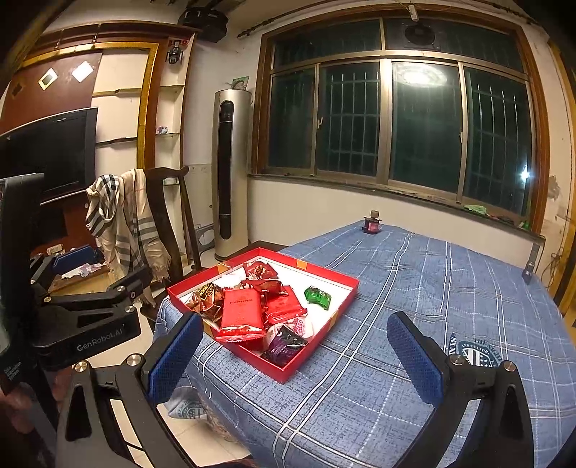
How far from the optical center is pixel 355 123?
5.375 ft

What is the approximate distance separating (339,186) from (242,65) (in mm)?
1788

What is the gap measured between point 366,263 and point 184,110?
1.992 m

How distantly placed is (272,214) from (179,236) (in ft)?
3.178

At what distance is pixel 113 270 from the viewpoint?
58.7cm

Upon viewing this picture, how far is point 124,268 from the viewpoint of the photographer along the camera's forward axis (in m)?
0.583

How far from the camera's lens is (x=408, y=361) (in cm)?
8.2

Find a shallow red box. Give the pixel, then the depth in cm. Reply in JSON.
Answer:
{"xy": [298, 363], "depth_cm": 25.2}

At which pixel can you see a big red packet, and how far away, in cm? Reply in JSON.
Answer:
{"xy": [240, 315], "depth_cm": 27.9}

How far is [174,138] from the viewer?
1.671 meters

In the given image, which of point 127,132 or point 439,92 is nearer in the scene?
point 439,92

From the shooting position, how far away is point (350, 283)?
43.0 centimetres

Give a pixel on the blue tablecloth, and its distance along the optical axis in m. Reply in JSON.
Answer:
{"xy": [450, 288], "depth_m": 0.439}

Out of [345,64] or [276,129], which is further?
[276,129]

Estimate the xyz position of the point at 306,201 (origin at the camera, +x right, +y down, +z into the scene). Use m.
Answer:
(0.113, -0.410, 1.915)

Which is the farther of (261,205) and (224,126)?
(261,205)

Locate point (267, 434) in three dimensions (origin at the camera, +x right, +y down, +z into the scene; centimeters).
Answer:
(-2.9, 20.8, 18.2)

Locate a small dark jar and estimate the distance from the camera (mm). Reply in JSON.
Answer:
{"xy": [373, 223], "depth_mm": 816}

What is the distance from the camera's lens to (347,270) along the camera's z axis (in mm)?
536

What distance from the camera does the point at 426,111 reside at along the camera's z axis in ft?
3.927

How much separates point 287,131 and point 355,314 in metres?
2.037
